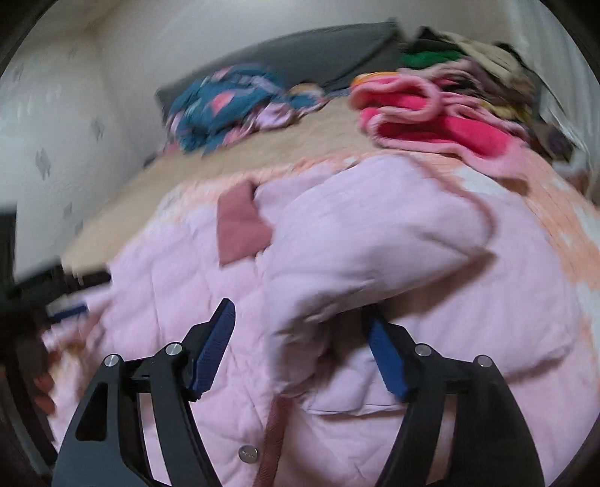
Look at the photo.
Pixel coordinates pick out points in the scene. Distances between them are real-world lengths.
Euclidean distance pixel x=185, y=308 to pixel x=243, y=304 = 2.7 inches.
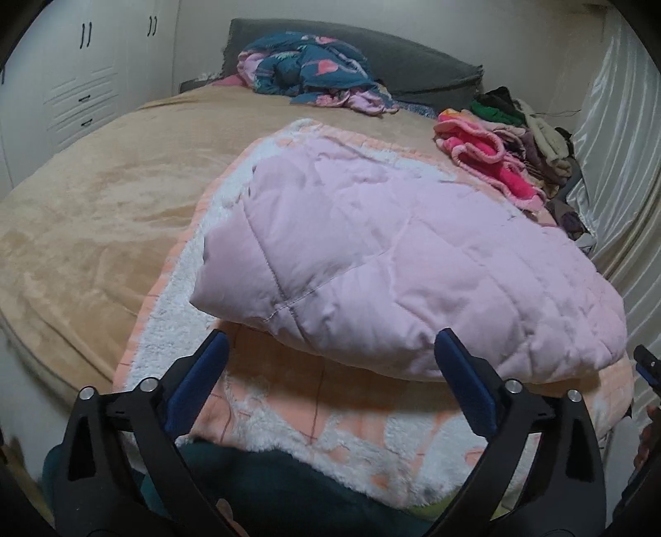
Euclidean distance pixel x=310, y=221 to pixel x=353, y=275 = 1.7 inches.
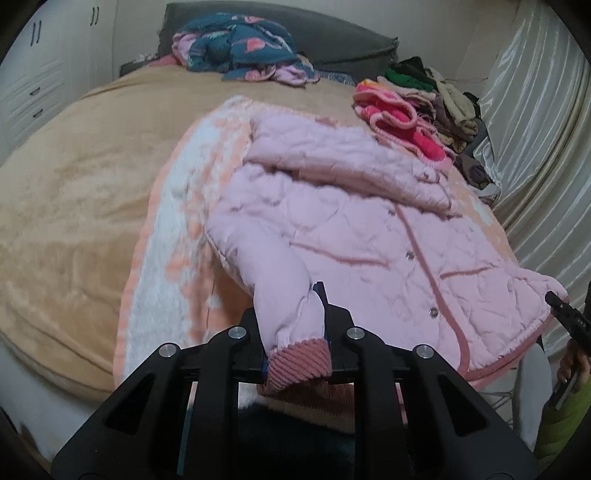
Euclidean distance pixel x=444, y=227 to pixel x=437, y=267 = 5.4 inches.
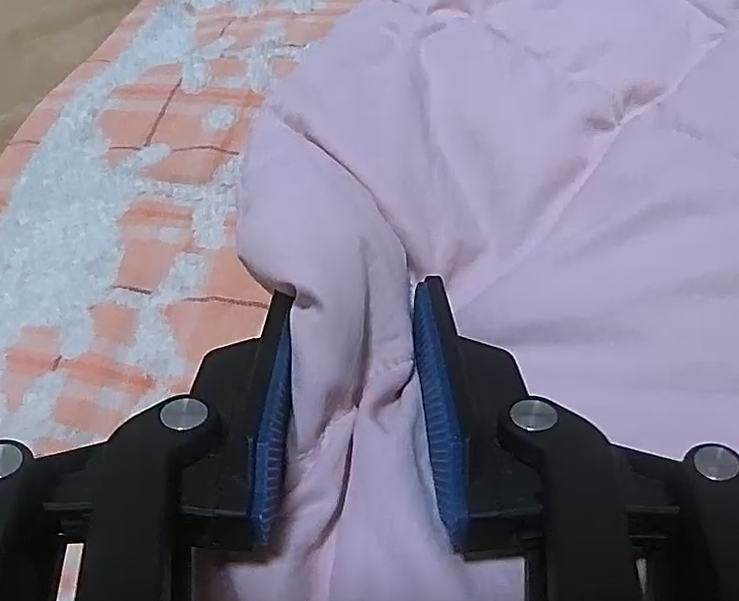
Euclidean distance pixel x=537, y=482 to pixel x=339, y=94 = 4.0 inches.
